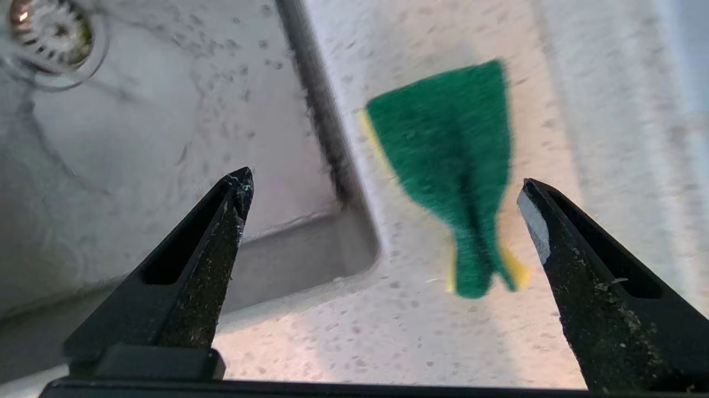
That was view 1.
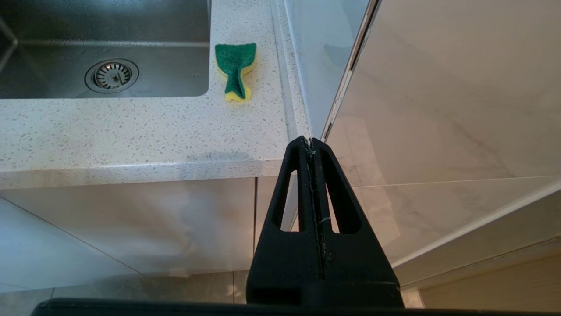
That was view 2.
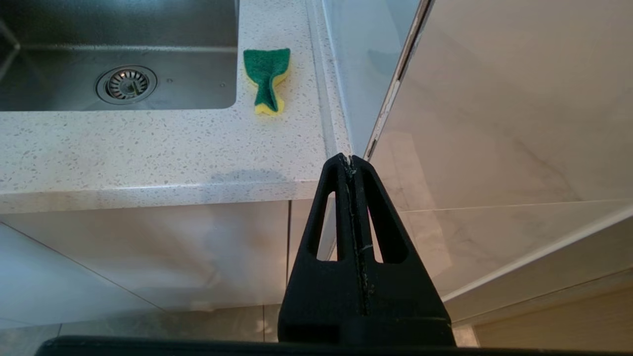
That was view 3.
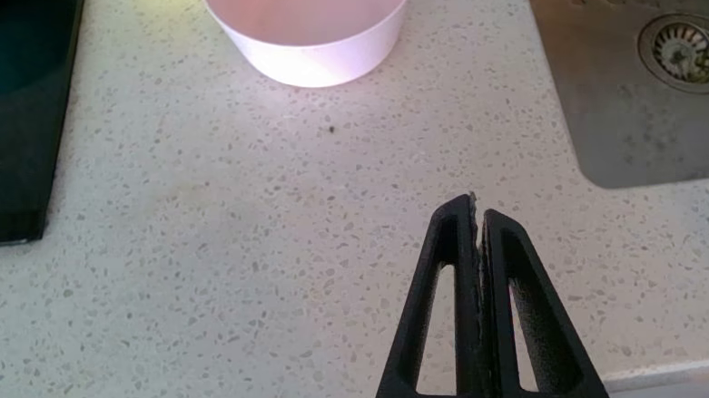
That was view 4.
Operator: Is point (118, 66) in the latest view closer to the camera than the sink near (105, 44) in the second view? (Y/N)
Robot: Y
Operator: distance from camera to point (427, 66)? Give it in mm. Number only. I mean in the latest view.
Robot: 354
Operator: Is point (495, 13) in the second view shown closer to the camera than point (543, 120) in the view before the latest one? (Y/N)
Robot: Y
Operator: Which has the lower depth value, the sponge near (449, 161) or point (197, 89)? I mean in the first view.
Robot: sponge near (449, 161)
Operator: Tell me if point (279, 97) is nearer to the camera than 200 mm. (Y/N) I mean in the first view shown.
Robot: N
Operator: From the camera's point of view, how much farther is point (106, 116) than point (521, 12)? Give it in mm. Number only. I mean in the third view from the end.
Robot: 177
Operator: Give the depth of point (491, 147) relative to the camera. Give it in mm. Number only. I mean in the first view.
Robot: 146
